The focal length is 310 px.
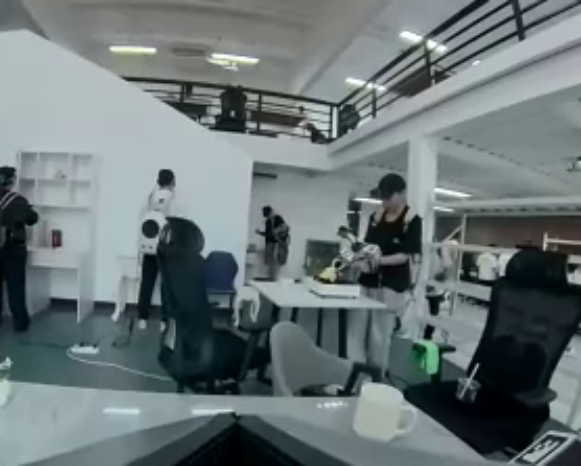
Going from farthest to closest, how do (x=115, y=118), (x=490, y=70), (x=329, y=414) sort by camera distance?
(x=115, y=118), (x=490, y=70), (x=329, y=414)

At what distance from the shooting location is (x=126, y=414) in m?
0.516

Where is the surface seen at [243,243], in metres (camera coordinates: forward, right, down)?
(3.930, -0.591, 0.128)

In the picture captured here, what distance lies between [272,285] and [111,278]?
2369 mm

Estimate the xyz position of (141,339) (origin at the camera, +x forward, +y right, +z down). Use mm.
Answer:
(2638, -1398, 1010)

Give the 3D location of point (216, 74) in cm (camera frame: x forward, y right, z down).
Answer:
(770.2, -182.9, -421.7)

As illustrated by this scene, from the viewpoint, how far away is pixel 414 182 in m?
3.586

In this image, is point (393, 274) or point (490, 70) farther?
point (490, 70)

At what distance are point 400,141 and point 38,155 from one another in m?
4.402

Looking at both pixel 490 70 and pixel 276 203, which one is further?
pixel 276 203

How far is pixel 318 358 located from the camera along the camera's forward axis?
1.176 m

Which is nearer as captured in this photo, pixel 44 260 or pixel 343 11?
pixel 44 260

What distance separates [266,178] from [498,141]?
3.991 m

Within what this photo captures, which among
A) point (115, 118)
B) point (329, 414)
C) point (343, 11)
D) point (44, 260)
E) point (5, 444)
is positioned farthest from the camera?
point (343, 11)

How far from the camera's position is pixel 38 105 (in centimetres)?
294.8

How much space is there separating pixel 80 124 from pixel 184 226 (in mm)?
2935

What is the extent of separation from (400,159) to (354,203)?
211.1 centimetres

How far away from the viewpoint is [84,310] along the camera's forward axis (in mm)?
2960

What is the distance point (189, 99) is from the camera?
5372 mm

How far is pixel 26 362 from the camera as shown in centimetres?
177.1

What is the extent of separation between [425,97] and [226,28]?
528.7 cm

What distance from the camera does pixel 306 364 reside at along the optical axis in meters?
1.123

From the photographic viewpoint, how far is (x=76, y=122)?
3.129 metres
